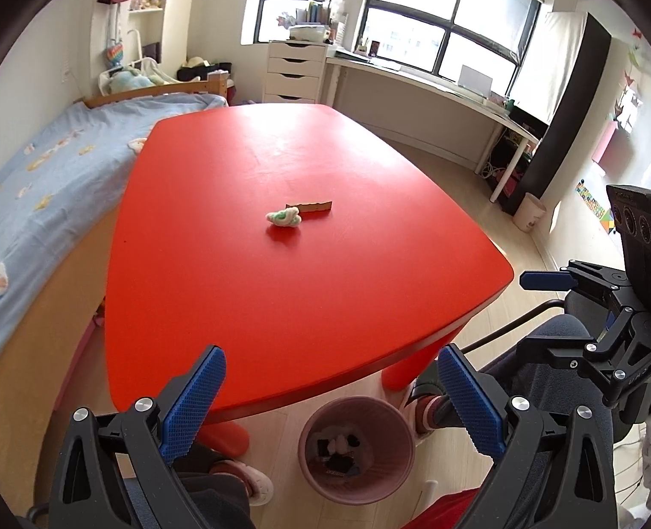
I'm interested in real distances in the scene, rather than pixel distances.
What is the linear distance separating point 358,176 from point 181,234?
0.283 metres

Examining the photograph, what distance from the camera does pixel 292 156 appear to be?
0.430 metres

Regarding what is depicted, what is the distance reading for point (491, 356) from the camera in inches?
30.14

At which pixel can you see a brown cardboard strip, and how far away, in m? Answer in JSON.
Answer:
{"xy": [314, 207], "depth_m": 0.325}

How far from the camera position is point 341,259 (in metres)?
0.281

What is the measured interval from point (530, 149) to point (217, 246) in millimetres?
2080

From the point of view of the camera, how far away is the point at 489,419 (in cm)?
6.1

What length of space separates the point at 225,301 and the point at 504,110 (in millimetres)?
2295

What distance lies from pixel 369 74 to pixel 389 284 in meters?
1.992

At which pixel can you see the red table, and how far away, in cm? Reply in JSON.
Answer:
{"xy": [286, 312], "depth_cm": 22.7}

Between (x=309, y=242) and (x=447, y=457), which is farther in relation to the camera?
(x=447, y=457)

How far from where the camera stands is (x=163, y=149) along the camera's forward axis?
0.409 m

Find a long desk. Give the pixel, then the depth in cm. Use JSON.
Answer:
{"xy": [429, 85], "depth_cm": 113.9}

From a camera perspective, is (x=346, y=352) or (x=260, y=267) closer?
(x=346, y=352)

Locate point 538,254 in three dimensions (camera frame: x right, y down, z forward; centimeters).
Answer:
(138.6, -8.3, 129.8)

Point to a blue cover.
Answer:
(39, 175)

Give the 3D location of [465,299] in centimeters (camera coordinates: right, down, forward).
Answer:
(16.0, 3.9, 26.9)

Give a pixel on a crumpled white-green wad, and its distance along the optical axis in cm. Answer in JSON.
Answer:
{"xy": [284, 218], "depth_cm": 29.0}

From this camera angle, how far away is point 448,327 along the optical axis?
25.4 centimetres

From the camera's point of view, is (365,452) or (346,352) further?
(365,452)

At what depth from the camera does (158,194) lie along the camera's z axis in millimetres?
314

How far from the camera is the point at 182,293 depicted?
219mm

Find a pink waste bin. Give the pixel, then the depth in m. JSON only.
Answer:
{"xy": [357, 451], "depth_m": 0.503}
